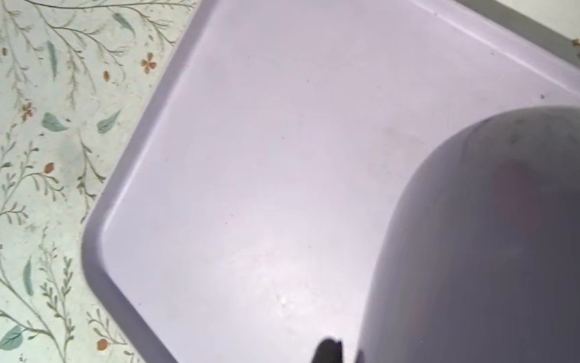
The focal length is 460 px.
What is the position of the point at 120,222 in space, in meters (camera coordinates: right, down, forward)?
(-0.114, 0.022, 0.351)

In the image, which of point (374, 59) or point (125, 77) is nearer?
point (374, 59)

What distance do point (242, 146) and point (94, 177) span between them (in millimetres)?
134

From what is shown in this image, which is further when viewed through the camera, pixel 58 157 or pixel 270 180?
pixel 58 157

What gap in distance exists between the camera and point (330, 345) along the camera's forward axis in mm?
104

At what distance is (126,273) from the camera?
13.67 inches

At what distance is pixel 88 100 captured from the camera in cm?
37.4

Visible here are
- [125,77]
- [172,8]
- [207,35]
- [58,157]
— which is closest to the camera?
[207,35]

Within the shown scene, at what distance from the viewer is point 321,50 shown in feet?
0.876

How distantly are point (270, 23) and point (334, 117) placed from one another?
0.074 metres

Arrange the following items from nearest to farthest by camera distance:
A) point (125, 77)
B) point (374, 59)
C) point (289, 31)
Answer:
point (374, 59) → point (289, 31) → point (125, 77)

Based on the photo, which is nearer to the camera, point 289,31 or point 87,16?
point 289,31

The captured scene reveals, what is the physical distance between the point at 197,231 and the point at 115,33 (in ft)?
0.523

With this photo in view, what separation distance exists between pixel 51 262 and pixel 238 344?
0.578ft

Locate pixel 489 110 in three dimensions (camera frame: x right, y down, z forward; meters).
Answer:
(0.101, -0.034, 0.217)

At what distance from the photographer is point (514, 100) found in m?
0.211

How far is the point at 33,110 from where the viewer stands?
1.334 ft

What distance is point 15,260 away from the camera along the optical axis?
41.3 cm

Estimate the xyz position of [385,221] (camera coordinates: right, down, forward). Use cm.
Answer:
(5.2, 1.9, 24.8)

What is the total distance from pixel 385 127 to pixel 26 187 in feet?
1.000

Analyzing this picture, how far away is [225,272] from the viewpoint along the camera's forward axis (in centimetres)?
30.4

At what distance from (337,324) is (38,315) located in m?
0.248

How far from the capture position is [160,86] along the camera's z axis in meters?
0.320
